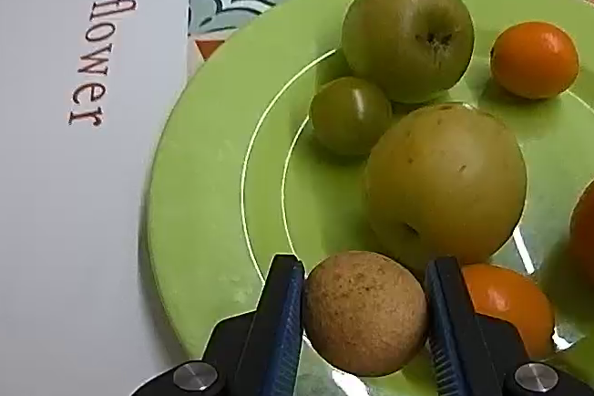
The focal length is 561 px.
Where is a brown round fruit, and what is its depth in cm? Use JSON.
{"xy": [365, 311], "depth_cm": 10.1}
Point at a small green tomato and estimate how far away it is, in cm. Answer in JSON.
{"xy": [351, 114], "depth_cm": 18.9}
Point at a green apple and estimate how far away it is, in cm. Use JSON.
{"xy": [407, 35], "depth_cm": 19.0}
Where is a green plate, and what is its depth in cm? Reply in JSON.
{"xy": [208, 168], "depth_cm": 18.4}
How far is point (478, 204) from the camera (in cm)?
14.9
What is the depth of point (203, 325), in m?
0.148
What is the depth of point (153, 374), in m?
0.156
